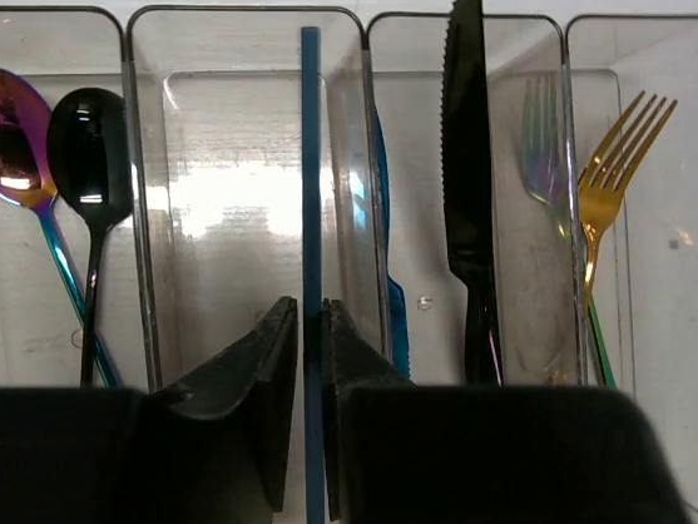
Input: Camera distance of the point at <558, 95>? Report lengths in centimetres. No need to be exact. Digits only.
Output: 20
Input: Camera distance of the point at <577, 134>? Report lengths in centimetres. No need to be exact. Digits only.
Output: 25
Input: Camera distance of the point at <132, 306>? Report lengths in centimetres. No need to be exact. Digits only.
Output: 21
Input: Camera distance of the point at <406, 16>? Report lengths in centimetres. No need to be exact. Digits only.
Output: 17
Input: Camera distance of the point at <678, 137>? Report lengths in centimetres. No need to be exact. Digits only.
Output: 27
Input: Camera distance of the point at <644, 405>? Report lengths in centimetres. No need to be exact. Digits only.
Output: 27
